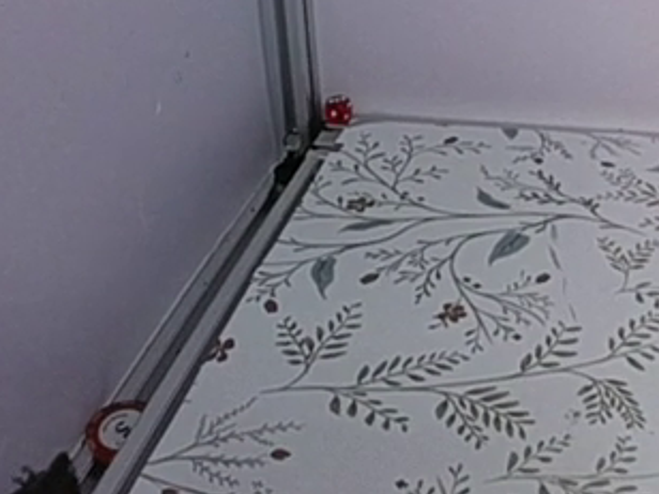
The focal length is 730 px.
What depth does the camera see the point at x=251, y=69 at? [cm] I'd estimate 49.4 cm.
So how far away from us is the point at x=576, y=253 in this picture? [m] Around 0.361 m.
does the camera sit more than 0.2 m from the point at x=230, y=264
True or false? true
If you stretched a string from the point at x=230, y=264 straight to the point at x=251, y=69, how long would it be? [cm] My estimate is 14.4 cm.
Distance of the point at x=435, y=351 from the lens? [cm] That's 31.4 cm.
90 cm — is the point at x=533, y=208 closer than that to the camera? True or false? true
